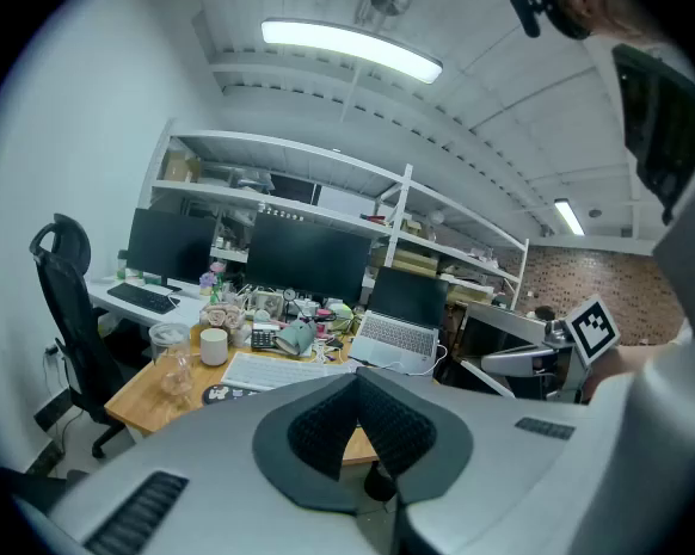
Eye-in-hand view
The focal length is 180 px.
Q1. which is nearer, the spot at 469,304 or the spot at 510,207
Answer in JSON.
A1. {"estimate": "spot at 469,304"}

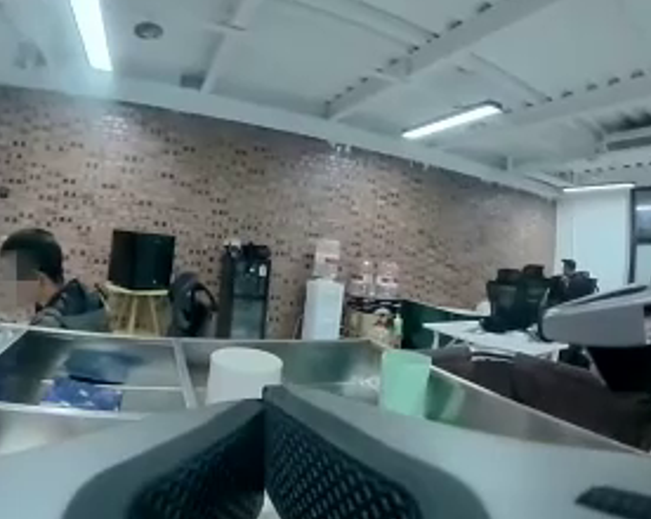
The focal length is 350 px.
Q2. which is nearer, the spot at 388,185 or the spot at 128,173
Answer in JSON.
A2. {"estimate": "spot at 128,173"}

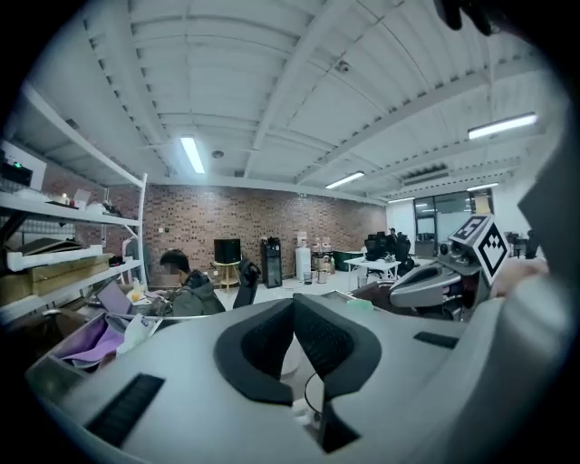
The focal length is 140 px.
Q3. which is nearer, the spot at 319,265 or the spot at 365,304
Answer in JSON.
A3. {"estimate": "spot at 365,304"}

